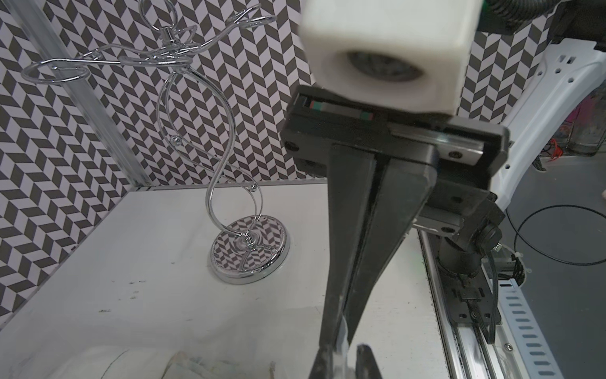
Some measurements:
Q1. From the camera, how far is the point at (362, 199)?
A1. It's roughly 11.1 cm from the lens.

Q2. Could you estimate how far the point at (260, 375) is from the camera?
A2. 34.2 cm or so.

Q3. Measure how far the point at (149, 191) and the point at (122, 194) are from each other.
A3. Approximately 8.2 cm.

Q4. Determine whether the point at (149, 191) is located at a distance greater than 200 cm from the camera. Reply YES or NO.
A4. NO

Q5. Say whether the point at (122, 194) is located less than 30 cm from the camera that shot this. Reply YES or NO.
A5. NO

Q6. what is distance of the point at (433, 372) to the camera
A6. That's 31.4 cm.

